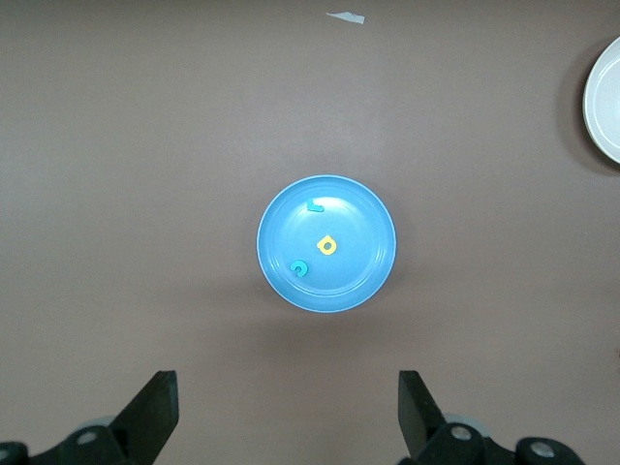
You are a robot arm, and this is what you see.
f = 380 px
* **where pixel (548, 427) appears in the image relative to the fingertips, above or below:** below
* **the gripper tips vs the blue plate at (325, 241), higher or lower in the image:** lower
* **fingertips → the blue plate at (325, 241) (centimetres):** 39
